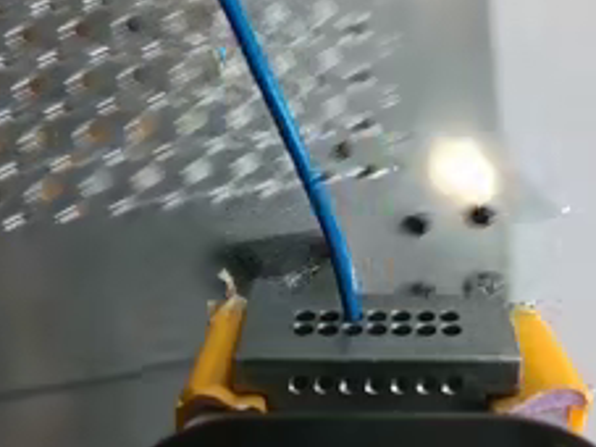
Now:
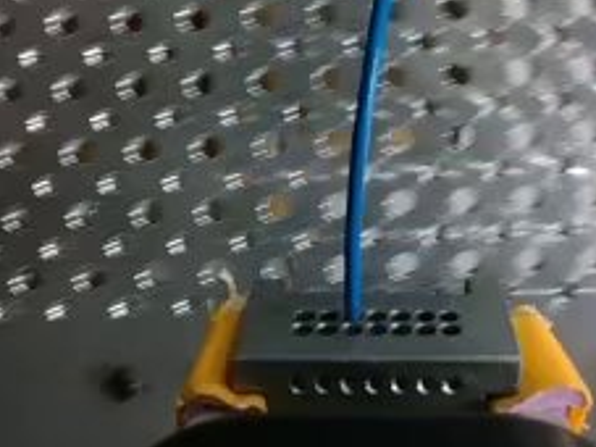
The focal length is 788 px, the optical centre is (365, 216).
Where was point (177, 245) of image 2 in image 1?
out of view
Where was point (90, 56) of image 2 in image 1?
out of view
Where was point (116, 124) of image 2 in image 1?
out of view
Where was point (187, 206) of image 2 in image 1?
out of view
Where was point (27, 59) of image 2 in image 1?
out of view
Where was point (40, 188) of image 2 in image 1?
out of view
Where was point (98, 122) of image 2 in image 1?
out of view
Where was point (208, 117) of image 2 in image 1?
out of view
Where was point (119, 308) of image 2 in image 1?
out of view
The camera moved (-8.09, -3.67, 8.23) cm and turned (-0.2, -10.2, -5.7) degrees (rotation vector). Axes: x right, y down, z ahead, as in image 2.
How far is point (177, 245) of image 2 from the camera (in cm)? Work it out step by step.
Same point in image 1: out of view, so can't triangulate
Estimated depth ≈ 25.1 cm
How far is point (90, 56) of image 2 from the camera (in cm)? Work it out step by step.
Same point in image 1: out of view, so can't triangulate
Estimated depth ≈ 24.5 cm
